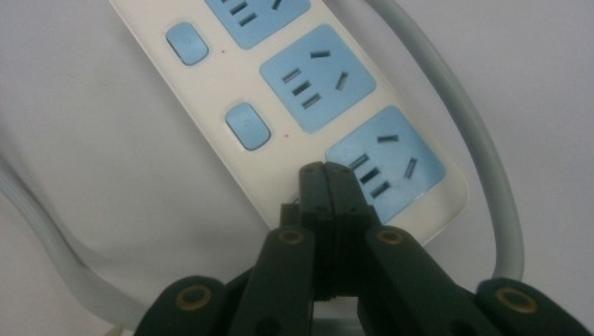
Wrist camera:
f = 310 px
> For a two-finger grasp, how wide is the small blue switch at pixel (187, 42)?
0.011 meters
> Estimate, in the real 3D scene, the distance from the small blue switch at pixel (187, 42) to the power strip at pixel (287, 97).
0.046 meters
